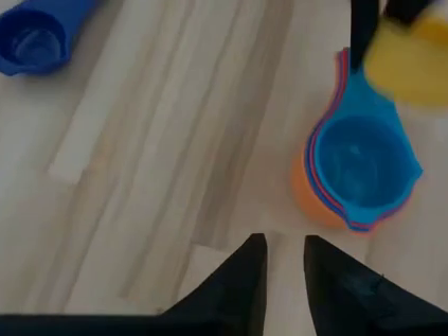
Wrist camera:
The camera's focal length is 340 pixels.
The forward offset of the bright blue plastic measuring cup located at (33, 32) from the gripper's fingertips along the approach axis is 19.4 cm.
To aim the arm at the bright blue plastic measuring cup located at (33, 32), jog it 18.8 cm left and 8.4 cm up.
